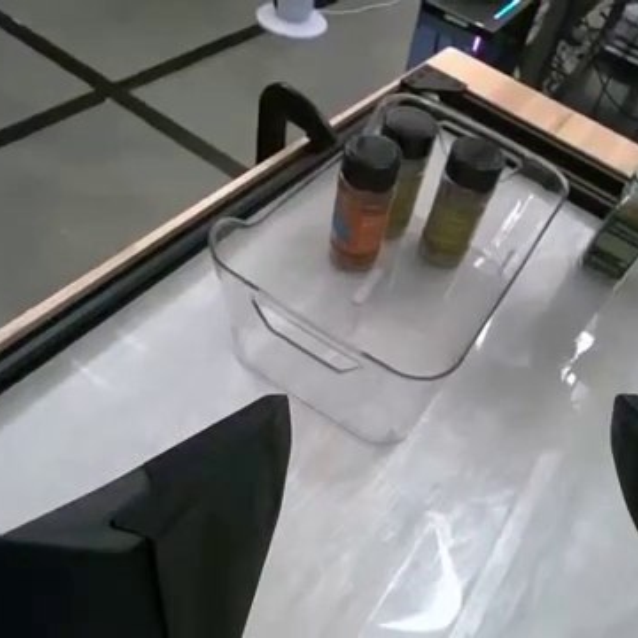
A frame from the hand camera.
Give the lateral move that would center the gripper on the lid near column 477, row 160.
Roughly 4.5 centimeters right for the lid near column 477, row 160.
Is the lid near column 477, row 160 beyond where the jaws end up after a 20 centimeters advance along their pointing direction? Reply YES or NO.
YES
